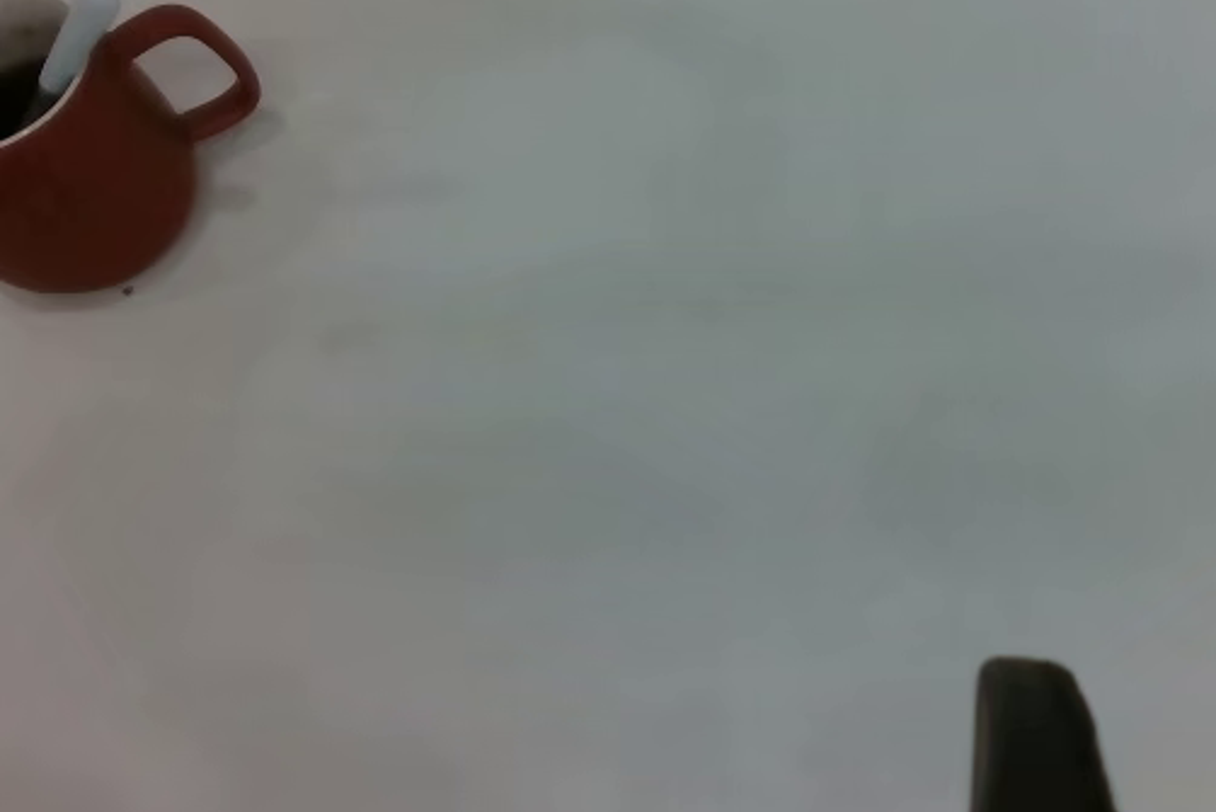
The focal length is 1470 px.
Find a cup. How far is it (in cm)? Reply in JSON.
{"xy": [98, 175], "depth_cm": 53.2}
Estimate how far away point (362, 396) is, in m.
0.55
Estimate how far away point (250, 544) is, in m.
0.52
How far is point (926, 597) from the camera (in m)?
0.50
